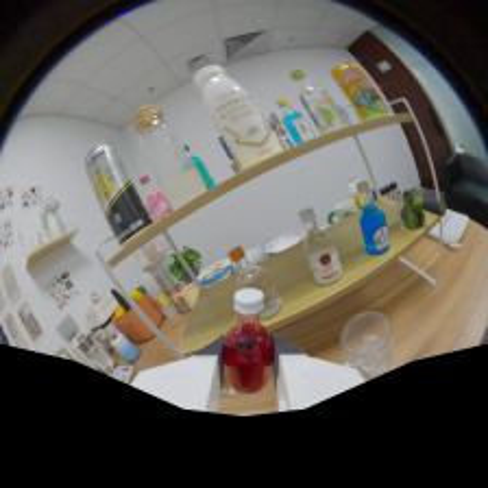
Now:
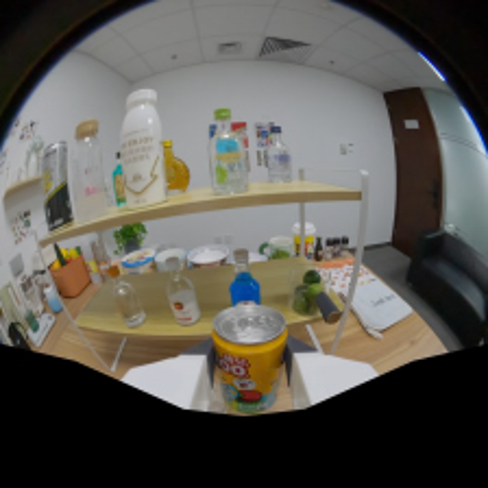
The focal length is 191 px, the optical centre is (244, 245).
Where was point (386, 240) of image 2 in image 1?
[417, 183]
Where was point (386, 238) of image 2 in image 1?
[416, 181]
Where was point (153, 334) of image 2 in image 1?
[303, 309]
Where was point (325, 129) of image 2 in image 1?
hidden
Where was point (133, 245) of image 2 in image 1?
[192, 272]
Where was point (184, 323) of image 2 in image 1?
[329, 281]
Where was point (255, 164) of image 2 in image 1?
hidden
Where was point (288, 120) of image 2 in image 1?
hidden
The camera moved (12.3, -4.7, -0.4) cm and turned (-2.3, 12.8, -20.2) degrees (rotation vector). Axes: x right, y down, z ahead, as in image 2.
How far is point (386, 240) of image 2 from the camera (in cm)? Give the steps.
In image 1: (417, 183)
Lens distortion: too large to triangulate
Depth ≈ 237.4 cm
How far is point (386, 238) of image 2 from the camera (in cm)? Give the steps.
In image 1: (416, 181)
Lens distortion: too large to triangulate
Depth ≈ 236.1 cm
